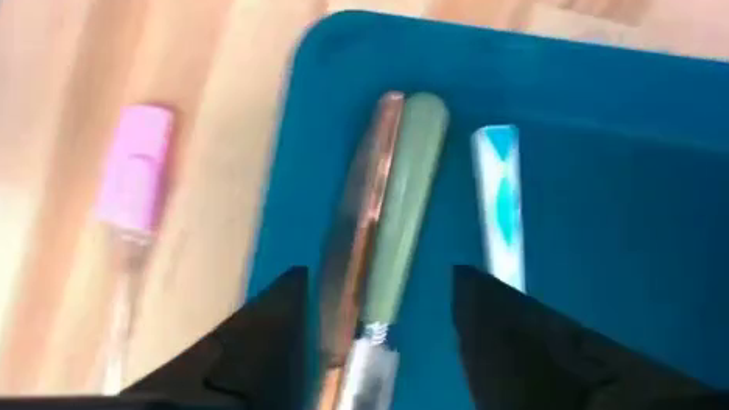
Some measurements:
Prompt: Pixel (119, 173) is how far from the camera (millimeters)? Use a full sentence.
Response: From the lens, pixel (119, 173) is about 245 millimeters away.

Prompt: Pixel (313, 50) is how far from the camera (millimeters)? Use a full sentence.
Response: From the lens, pixel (313, 50) is about 186 millimeters away.

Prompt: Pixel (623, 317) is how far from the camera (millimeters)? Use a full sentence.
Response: From the lens, pixel (623, 317) is about 204 millimeters away.

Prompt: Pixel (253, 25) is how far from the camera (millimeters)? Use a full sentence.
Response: From the lens, pixel (253, 25) is about 237 millimeters away.

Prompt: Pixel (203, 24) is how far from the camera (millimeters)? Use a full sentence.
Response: From the lens, pixel (203, 24) is about 242 millimeters away.

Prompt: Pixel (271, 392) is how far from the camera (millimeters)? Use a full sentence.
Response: From the lens, pixel (271, 392) is about 67 millimeters away.

